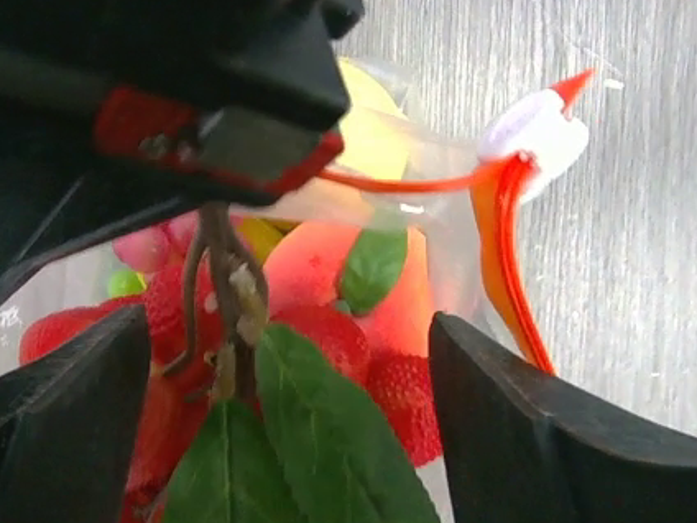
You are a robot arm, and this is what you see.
The surface at (636, 53) has a depth from the camera of twelve inches.
The distance between the lens and the surface at (321, 474) is five inches.
The surface at (500, 356) sits four inches from the camera.
The image puts the surface at (592, 198) at a depth of twelve inches.
Relative to the camera, the surface at (563, 364) sits at a depth of twelve inches.
Of the pair the surface at (114, 193) and the surface at (273, 515), the one farther out is the surface at (273, 515).
Measured point to point, the surface at (114, 193) and the surface at (500, 356) are three inches apart.
The 3D distance between the surface at (273, 515) and the surface at (563, 364) comes to nine inches.
